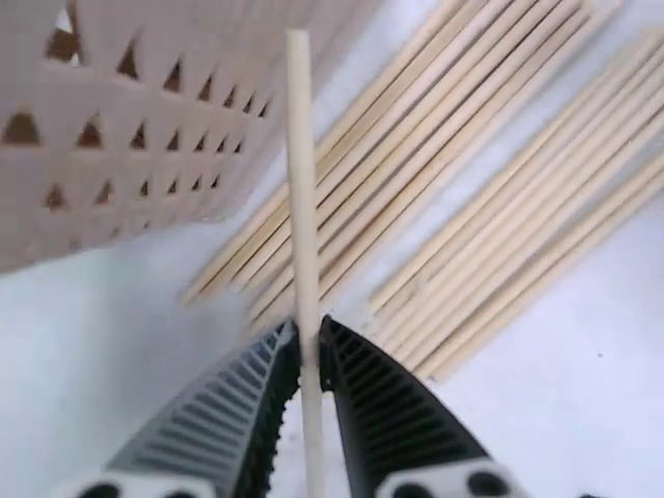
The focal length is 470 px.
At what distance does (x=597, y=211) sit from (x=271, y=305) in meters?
0.141

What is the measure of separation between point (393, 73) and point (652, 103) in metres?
0.097

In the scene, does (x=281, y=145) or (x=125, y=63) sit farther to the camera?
(x=281, y=145)

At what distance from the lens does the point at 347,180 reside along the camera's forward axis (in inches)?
7.78

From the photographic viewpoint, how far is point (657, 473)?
7.69 inches

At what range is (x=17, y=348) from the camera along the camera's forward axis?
0.809ft

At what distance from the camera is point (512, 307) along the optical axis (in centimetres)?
19.6

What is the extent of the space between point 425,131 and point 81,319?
0.189 meters

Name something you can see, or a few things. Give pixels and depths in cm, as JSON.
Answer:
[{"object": "basket", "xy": [136, 145], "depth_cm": 10.7}]

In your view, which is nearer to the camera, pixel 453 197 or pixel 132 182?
pixel 132 182

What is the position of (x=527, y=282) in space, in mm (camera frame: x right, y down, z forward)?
(80, 13, 193)

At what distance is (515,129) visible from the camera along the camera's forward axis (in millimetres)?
185

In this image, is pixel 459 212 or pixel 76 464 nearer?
pixel 459 212

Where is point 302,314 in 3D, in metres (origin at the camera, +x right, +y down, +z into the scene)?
(-0.008, 0.017, 0.121)

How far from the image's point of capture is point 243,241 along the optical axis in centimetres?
21.0

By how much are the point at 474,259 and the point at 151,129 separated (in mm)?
137

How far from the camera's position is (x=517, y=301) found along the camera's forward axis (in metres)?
0.195

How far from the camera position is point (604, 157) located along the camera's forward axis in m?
0.180
